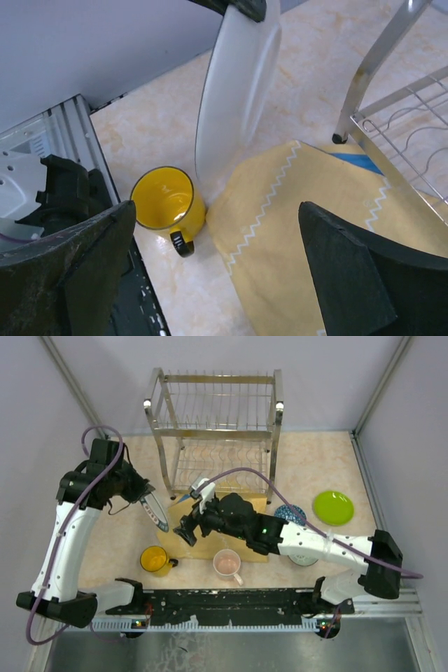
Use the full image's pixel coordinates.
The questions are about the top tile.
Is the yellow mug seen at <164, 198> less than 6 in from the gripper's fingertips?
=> no
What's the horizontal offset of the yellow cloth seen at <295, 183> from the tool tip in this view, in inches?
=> 4.3 in to the right
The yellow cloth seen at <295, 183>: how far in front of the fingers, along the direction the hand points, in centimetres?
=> 16.4 cm
